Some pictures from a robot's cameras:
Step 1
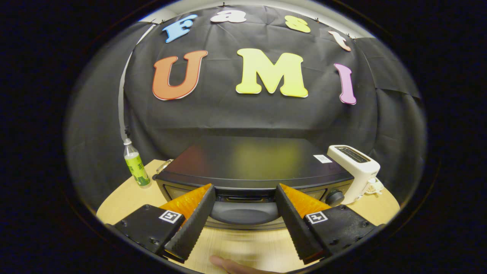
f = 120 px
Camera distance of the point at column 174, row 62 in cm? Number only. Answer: 42.7
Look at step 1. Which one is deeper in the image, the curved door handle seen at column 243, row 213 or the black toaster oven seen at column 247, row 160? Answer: black toaster oven
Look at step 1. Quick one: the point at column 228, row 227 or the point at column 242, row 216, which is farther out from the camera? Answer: point at column 228, row 227
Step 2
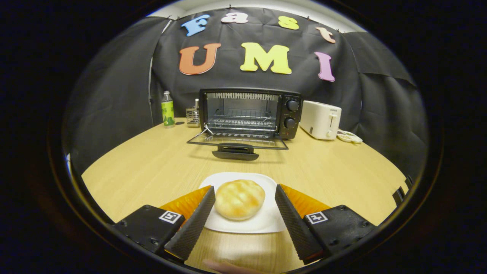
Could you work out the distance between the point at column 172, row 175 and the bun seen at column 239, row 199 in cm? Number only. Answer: 18.1
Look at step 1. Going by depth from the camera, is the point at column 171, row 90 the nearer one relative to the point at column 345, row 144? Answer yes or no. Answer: Yes
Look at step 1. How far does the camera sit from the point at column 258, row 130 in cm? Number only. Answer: 51.7
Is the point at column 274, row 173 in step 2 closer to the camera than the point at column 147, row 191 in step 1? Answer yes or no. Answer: Yes
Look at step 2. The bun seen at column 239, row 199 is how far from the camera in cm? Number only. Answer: 13.5
